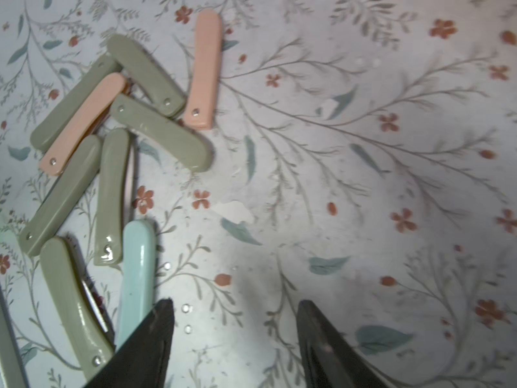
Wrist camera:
Please tell me how far I should go up or down in the gripper's own frame to center on the loose knives at [159, 131].
Answer:
5.0 centimeters up.
Would the hand remain short of the loose knives at [159, 131] following a 20 centimeters forward move along its axis?
Answer:
No.
right of the claw: the loose knives at [159, 131]?
Answer:
No.
